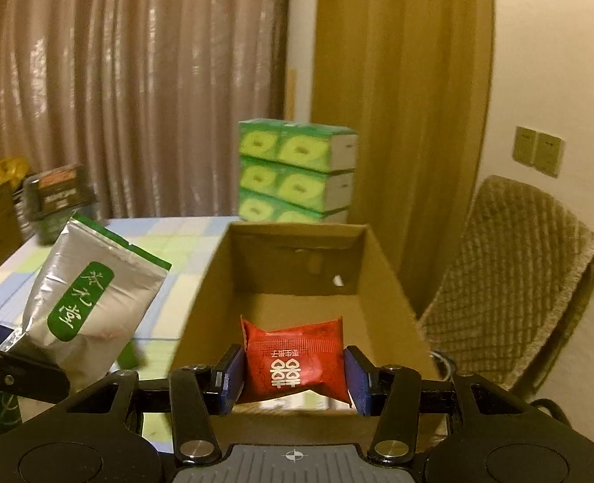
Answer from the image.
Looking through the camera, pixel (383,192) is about 86.4 cm away.
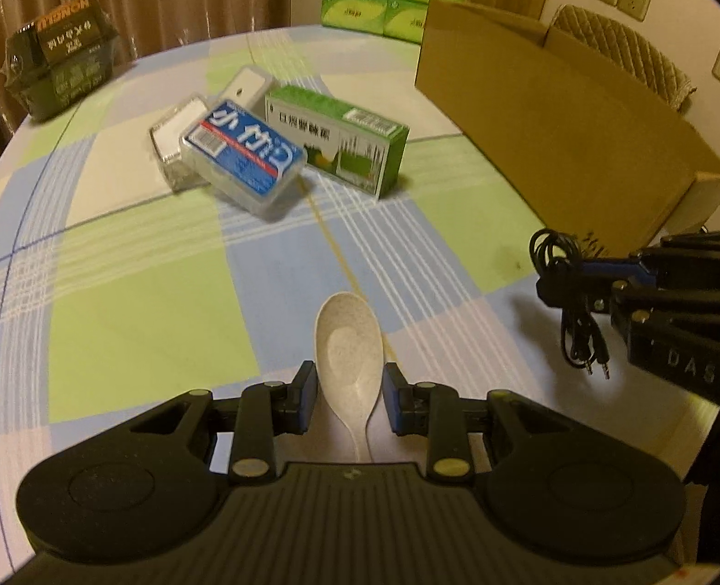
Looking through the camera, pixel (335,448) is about 15.3 cm away.
